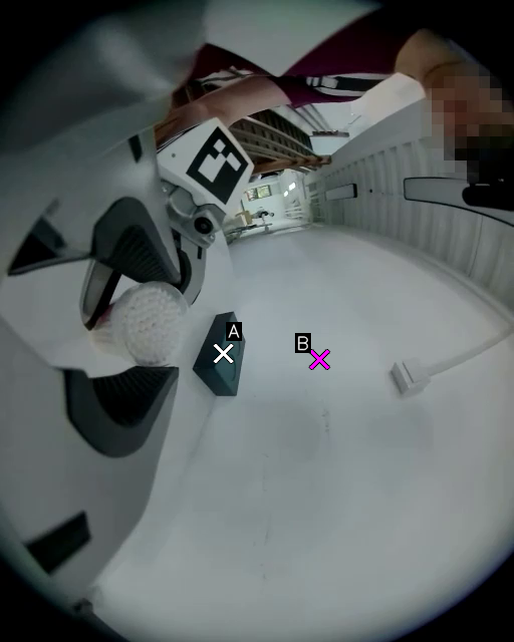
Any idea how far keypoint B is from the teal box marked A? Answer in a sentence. The distance of keypoint B from the teal box marked A is about 298 millimetres.
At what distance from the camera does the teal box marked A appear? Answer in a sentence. The teal box marked A sits 397 millimetres from the camera.
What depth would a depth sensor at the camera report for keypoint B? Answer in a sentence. Keypoint B lies at roughly 452 millimetres from the camera.
